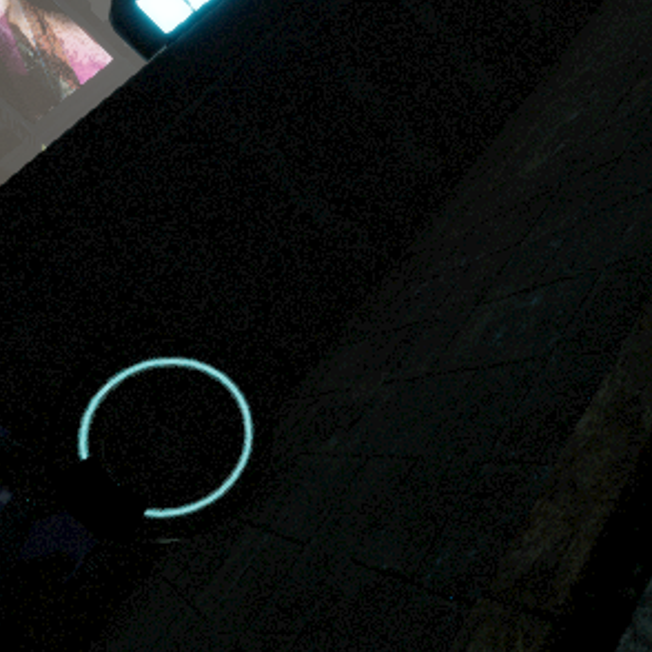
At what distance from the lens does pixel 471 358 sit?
8.94 feet

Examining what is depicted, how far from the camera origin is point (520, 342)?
8.09 feet

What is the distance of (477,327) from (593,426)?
124cm

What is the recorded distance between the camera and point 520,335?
8.22 feet

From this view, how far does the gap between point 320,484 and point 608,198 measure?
170cm

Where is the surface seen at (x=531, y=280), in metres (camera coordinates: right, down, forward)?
(0.86, -0.18, 2.81)

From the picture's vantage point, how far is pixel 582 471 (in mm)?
1608

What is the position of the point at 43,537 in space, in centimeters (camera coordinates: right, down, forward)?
(-126, 99, 355)

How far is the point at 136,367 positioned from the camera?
384 cm

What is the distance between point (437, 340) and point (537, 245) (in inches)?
24.4

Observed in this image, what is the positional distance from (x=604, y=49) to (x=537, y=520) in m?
4.29

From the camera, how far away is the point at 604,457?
1.57m

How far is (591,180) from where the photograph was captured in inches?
122

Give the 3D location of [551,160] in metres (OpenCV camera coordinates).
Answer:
(1.29, -0.92, 3.86)

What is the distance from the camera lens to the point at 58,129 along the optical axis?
187ft

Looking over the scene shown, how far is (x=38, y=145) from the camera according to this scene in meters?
58.1
